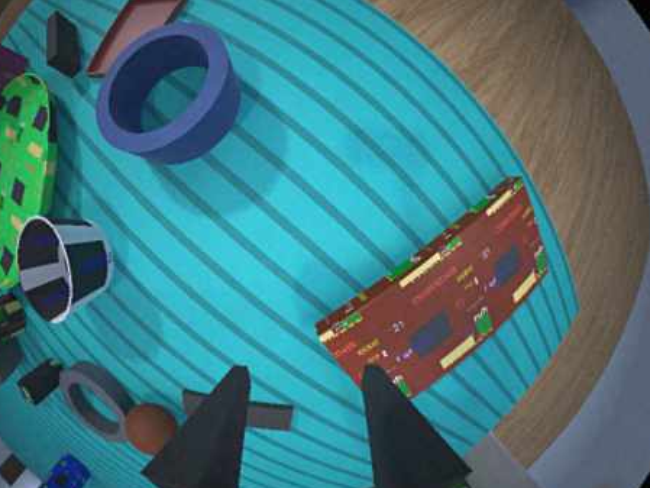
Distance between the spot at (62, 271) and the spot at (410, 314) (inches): 12.3
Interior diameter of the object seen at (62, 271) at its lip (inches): 3.1
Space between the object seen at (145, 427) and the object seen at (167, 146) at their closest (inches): 8.4
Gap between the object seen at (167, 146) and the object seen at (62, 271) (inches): 2.7
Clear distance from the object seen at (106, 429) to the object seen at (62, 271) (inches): 3.2
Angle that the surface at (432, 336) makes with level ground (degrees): 0
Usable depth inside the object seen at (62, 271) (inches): 2.2
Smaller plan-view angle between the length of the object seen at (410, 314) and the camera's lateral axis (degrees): 34
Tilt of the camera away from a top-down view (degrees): 11
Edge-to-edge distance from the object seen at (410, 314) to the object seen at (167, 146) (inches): 6.1
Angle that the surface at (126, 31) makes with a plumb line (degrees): 89
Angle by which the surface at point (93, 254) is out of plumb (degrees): 6
